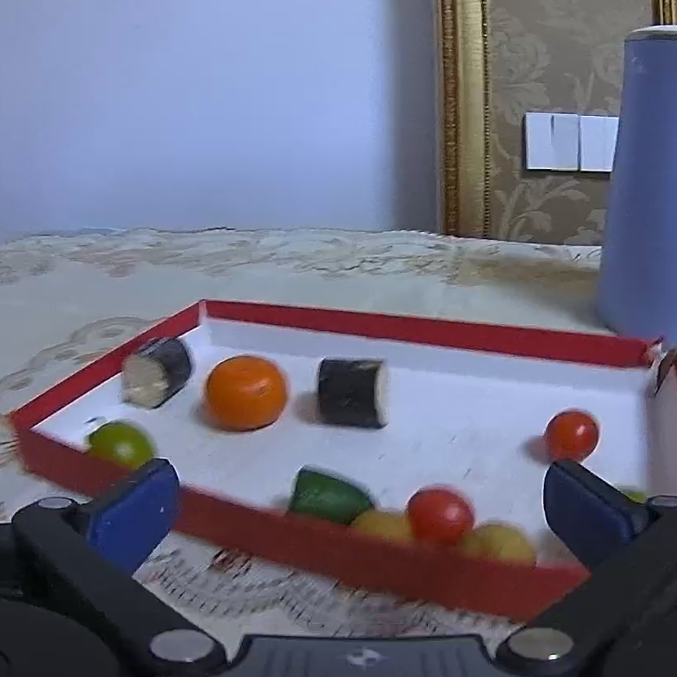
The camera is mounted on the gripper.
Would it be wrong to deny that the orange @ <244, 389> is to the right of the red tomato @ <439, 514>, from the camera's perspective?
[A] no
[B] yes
[A]
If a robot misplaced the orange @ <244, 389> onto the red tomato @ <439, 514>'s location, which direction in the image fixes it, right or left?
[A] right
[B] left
[B]
